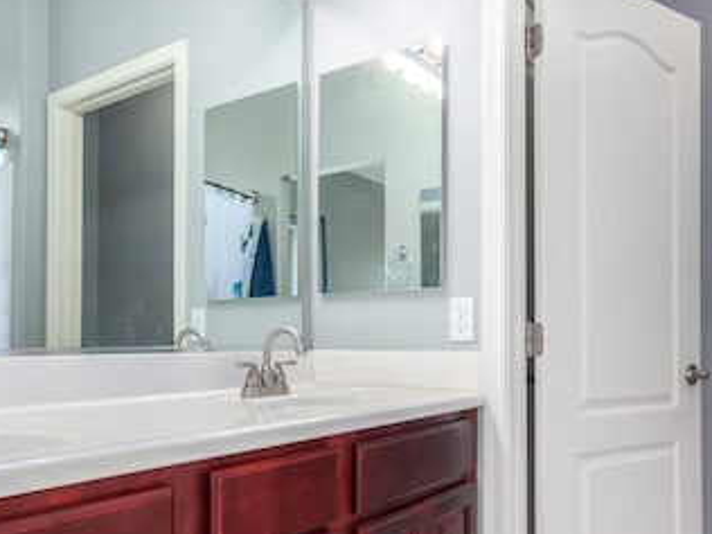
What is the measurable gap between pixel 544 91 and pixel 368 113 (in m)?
0.47

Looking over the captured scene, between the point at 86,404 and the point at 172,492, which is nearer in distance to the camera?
the point at 172,492

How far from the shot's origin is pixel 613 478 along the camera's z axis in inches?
73.9

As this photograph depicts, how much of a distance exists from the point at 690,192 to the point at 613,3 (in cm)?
61

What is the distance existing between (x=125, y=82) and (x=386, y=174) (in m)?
0.74

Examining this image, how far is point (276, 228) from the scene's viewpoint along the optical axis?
2007 millimetres

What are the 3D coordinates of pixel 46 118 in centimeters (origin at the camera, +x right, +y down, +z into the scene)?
(-64, -31, 141)

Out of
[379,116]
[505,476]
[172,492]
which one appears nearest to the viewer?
[172,492]

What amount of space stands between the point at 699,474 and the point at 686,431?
17 cm

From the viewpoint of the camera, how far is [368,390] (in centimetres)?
178

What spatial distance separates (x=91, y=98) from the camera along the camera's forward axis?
59.4 inches

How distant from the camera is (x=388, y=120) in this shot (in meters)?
1.97

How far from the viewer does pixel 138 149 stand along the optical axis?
1.63m

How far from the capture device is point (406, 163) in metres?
1.93

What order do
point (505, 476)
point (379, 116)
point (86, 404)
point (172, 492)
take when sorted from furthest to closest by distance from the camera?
point (379, 116) → point (505, 476) → point (86, 404) → point (172, 492)

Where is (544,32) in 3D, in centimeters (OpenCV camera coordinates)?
(47, -58, 184)

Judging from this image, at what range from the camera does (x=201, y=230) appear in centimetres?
180

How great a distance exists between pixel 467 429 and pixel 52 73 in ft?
3.96

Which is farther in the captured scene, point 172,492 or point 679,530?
point 679,530

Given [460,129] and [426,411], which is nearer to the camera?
[426,411]

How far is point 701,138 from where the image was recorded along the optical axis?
2.49 meters

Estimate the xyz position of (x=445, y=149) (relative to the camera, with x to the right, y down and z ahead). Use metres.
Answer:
(0.23, -0.30, 1.87)

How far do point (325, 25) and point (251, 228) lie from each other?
0.67 metres
